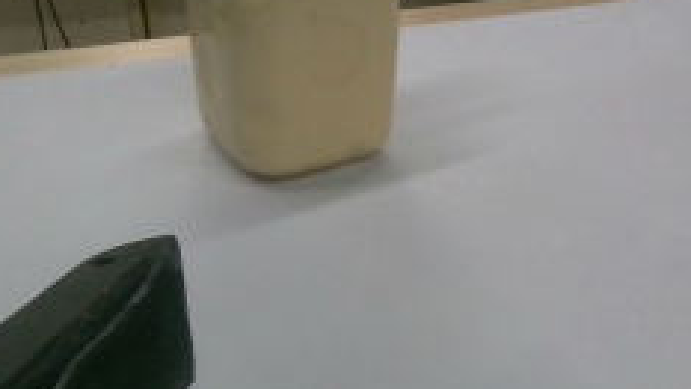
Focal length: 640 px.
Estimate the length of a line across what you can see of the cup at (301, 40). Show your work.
Physical span ≈ 9.4 cm
Endpoints: (191, 40), (395, 40)
Span in the image = 395 - 191 = 204 px
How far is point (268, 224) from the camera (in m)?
0.278
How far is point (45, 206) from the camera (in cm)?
27.3
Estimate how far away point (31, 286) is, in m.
0.233
